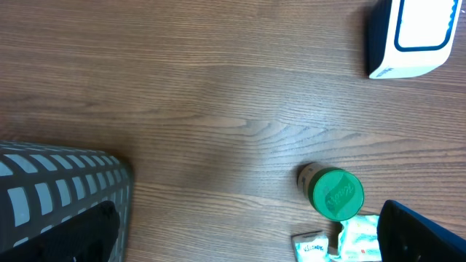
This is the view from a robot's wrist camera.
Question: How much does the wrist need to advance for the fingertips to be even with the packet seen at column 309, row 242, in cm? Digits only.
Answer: 17.3

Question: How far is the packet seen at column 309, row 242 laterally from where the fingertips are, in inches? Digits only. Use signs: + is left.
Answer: -4.5

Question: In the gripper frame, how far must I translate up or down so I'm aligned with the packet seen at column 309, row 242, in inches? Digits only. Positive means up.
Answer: -9.2

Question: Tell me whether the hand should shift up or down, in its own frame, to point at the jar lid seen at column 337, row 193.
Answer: down

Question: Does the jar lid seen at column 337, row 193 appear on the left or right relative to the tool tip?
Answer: right

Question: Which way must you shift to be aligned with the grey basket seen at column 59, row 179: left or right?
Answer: left

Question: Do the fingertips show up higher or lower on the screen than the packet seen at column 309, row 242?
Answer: higher

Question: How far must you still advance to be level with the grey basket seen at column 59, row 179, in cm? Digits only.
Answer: 9.1

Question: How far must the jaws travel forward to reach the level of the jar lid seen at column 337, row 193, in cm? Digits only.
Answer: 16.2

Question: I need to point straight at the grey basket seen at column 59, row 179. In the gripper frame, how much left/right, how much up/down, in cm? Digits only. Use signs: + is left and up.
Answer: (14.9, -5.3)

